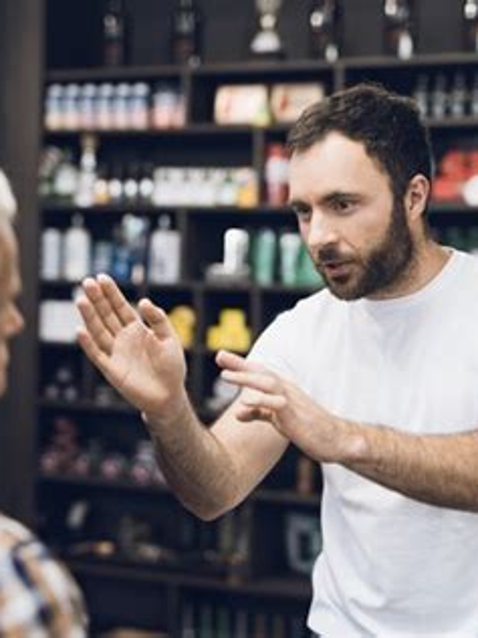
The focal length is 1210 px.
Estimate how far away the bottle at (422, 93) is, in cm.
471.1
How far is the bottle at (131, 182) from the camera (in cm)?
513.3
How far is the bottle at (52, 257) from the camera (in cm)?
524.2
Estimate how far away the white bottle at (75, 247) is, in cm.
519.5
